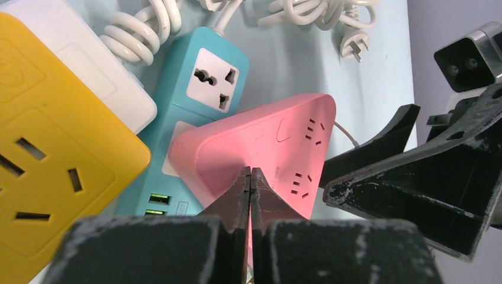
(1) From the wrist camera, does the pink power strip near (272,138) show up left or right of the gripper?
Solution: Should be right.
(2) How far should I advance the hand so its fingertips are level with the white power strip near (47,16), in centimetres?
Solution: 4.0 centimetres along the approach axis.
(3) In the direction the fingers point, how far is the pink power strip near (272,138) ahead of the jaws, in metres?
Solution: Close to 0.026 metres.
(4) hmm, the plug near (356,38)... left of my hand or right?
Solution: Right, that's it.
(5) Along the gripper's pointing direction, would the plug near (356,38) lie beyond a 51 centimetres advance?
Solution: no
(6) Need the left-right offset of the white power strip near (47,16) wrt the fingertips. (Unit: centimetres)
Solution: 9.5 centimetres left or so.
